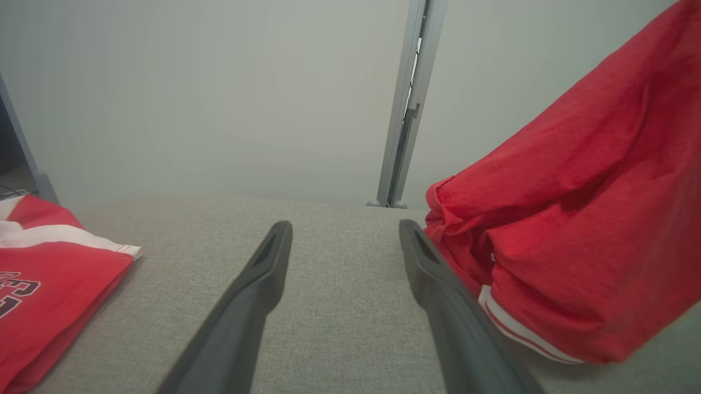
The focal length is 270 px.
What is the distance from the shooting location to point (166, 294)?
232 mm

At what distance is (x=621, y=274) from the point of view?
6.27 inches

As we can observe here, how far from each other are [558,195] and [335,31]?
526mm

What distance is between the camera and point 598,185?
19.8 cm

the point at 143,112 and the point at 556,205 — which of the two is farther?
the point at 143,112

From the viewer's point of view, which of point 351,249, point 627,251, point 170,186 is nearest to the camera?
point 627,251

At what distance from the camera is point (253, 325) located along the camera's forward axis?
68 millimetres

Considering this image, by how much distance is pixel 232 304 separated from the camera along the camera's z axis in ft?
0.22

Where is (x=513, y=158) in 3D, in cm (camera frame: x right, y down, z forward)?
(13.1, -3.9, 21.5)

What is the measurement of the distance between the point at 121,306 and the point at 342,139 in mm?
533

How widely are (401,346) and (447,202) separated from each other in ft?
0.42

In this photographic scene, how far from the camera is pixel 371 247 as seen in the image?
32.6 cm

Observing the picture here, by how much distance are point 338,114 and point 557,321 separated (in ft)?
1.85

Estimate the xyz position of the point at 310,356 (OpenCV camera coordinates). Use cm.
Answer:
(-3.1, 11.3, 19.9)

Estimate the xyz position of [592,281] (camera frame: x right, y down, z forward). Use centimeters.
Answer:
(15.2, 4.8, 16.4)

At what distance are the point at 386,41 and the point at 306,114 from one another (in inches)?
9.11

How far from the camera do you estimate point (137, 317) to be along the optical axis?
0.21m

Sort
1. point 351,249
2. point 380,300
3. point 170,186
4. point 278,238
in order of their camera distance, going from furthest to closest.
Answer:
point 170,186 > point 351,249 > point 380,300 > point 278,238

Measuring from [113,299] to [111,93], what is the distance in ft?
1.95

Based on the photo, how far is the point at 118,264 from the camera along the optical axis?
0.23 m

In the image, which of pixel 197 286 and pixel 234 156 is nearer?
pixel 197 286

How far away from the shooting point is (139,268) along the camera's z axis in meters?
0.26
